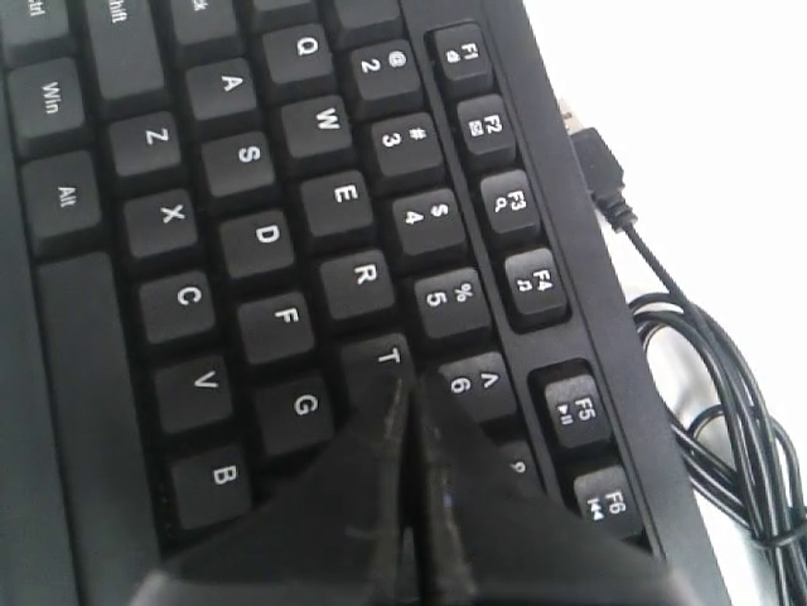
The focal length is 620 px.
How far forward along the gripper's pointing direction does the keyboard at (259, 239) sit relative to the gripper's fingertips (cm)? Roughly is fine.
3 cm
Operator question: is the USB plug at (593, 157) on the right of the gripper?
Yep
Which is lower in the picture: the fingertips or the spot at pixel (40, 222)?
The fingertips
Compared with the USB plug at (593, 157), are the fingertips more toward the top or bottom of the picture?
Bottom
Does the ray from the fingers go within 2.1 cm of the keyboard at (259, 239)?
Nope
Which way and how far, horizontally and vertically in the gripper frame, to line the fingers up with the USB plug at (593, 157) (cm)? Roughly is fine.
5 cm to the right, then 5 cm up
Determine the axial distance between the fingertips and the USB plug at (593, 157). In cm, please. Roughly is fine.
6 cm
